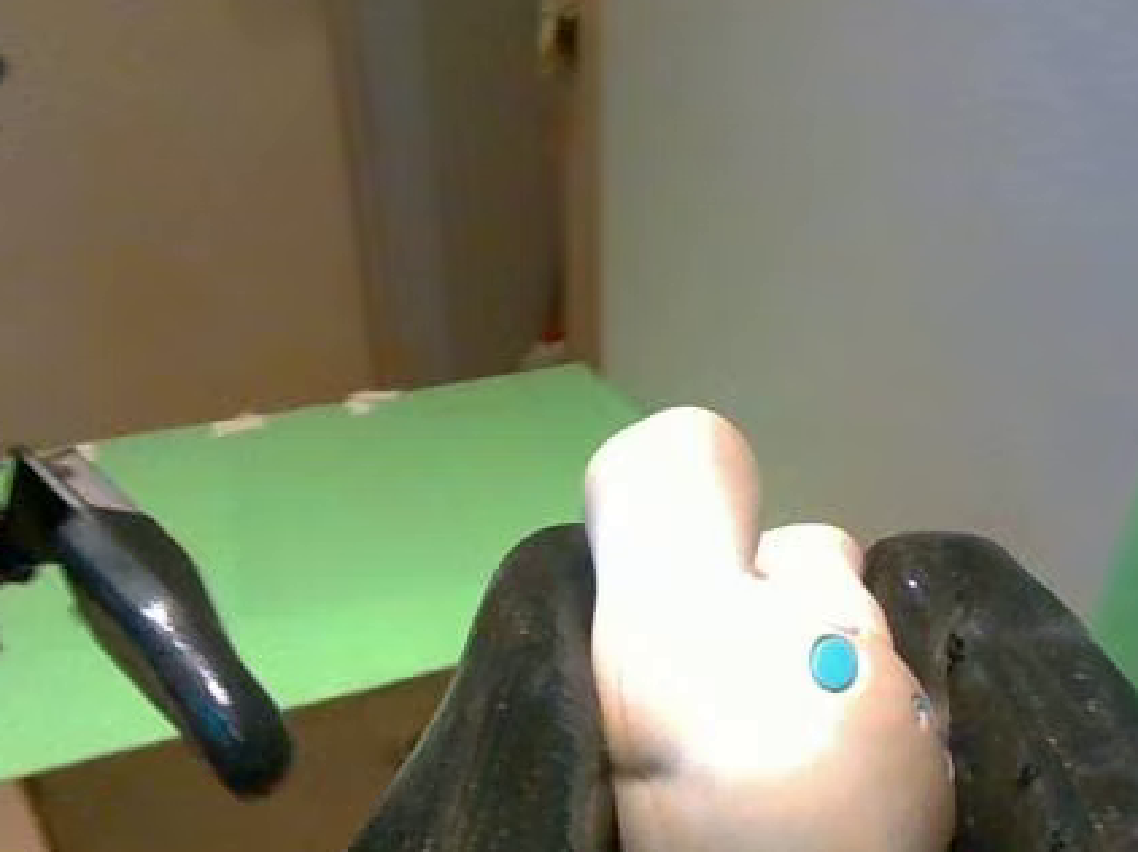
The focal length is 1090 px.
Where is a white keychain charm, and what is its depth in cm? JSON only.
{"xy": [759, 707], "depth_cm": 7.0}
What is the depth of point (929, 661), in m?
0.078
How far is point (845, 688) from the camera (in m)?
0.071
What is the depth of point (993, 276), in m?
0.579
